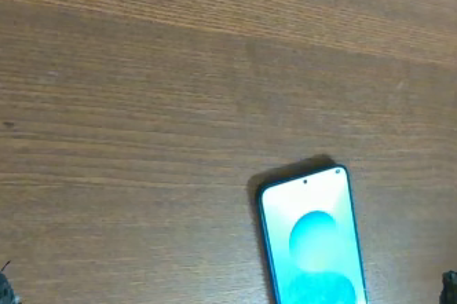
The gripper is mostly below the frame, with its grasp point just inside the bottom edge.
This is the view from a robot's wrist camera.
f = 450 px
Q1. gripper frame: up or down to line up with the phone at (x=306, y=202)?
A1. Down

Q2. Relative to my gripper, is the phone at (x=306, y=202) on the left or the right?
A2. right

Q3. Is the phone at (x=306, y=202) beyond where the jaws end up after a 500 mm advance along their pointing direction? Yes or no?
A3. No

